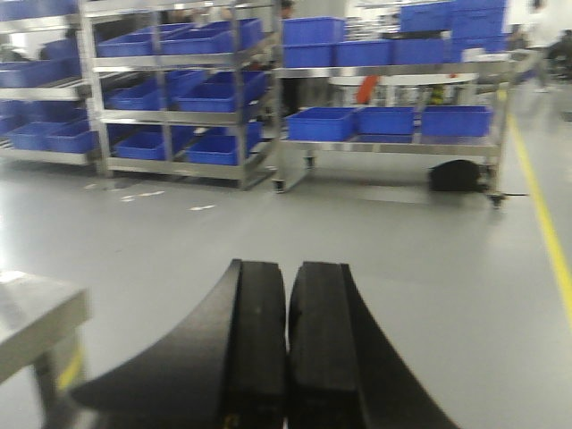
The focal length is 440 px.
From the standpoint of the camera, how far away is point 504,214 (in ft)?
8.068

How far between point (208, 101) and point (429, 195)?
158.8 cm

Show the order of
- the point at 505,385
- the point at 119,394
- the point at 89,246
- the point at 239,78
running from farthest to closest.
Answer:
1. the point at 239,78
2. the point at 89,246
3. the point at 505,385
4. the point at 119,394

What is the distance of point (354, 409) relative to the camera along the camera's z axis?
0.068 metres

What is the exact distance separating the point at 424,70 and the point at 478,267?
1.266 m

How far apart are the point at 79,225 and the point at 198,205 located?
2.362 ft

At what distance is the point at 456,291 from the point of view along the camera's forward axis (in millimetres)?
1780

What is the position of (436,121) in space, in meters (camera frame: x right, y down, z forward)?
(1.039, -0.488, 2.887)

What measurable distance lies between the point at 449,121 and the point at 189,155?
179.6cm

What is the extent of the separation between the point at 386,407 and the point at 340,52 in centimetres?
287.9

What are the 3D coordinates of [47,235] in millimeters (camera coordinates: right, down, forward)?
(-1304, 224, 2546)

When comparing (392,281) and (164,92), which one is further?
(164,92)

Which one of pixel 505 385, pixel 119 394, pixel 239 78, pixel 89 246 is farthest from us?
pixel 239 78

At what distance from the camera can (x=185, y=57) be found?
3048 mm

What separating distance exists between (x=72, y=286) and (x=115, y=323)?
1.328 meters

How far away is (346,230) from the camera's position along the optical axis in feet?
7.820

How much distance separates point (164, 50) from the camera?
3.098 m

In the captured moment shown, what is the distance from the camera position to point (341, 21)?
113.42 inches

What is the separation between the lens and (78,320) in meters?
0.557

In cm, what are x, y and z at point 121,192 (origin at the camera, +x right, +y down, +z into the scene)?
(-112.7, -2.6, 322.4)

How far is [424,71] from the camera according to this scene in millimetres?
2648

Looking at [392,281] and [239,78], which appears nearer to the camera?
[392,281]

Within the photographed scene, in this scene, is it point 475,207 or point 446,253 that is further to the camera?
point 475,207
